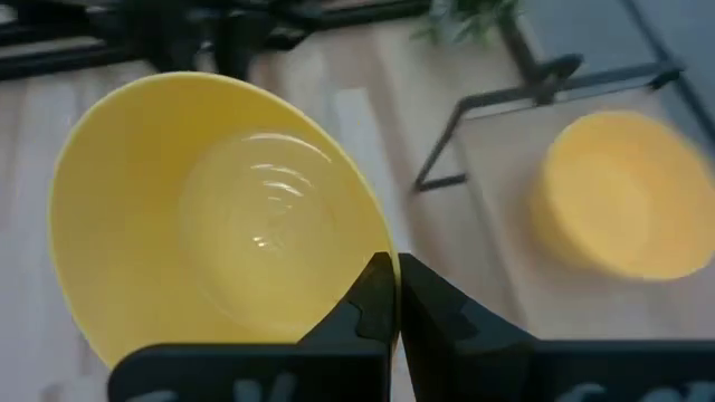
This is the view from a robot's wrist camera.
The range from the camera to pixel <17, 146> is forty-three centimetres.
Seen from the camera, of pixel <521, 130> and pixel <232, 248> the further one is pixel <521, 130>.
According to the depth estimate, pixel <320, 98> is forty-eight centimetres from the camera.
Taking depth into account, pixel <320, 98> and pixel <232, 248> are thirty-seven centimetres apart.
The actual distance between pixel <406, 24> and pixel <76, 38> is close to forty-five centimetres.
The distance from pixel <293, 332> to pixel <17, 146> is forty-nine centimetres.
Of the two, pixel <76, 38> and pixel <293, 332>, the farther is pixel <76, 38>.
